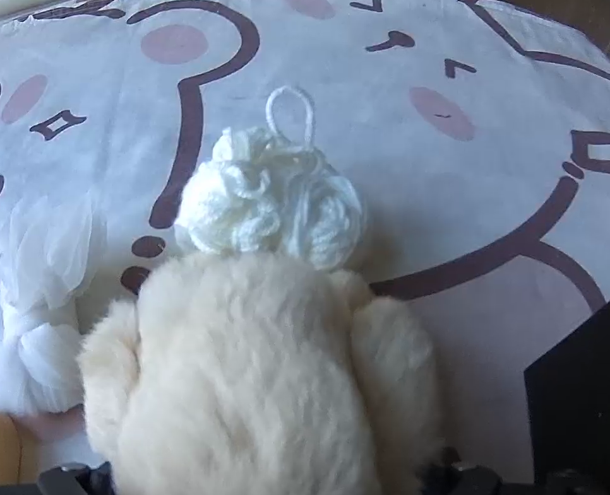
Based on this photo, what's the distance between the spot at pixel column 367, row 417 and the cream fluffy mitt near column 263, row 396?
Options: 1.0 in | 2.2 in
1.0 in
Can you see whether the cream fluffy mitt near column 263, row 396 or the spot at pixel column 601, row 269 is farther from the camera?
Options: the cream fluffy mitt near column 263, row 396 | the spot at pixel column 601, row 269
the spot at pixel column 601, row 269
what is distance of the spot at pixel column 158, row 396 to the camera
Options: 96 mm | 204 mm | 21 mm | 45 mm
96 mm
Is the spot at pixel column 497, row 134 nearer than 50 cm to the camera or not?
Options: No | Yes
Yes
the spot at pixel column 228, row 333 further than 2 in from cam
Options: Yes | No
Yes
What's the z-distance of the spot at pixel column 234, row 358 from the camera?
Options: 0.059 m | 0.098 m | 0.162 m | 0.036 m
0.098 m
